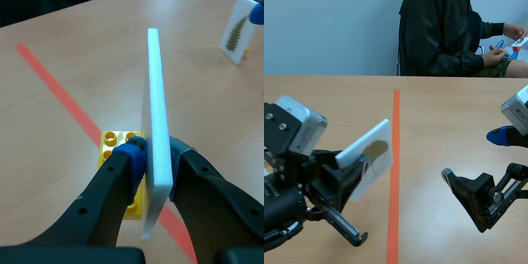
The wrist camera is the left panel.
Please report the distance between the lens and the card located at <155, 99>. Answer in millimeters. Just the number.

101

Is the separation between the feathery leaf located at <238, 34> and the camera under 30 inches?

yep

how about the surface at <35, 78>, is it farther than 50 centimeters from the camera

nope

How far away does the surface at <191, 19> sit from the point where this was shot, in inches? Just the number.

19.8

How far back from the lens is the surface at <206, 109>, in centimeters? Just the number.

34.5

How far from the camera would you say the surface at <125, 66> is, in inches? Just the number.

15.9

